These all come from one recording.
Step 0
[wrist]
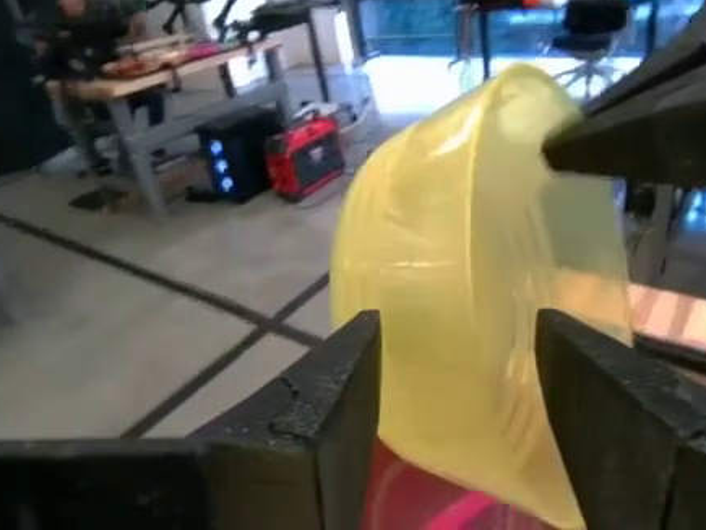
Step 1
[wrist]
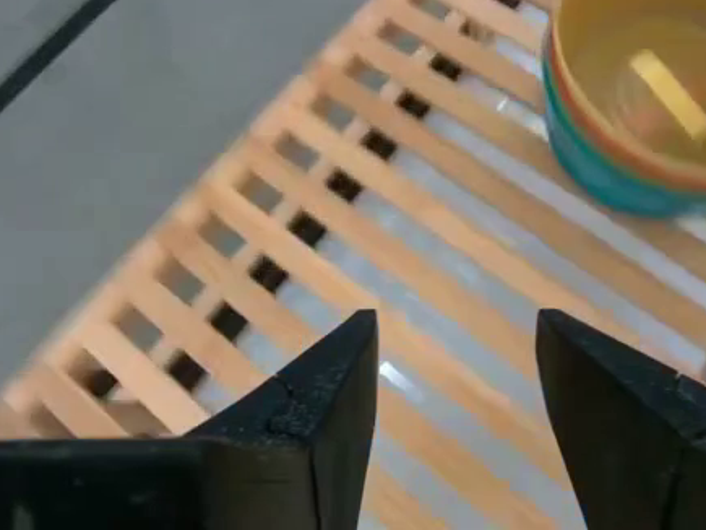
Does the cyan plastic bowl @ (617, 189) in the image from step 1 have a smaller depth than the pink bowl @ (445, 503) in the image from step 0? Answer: yes
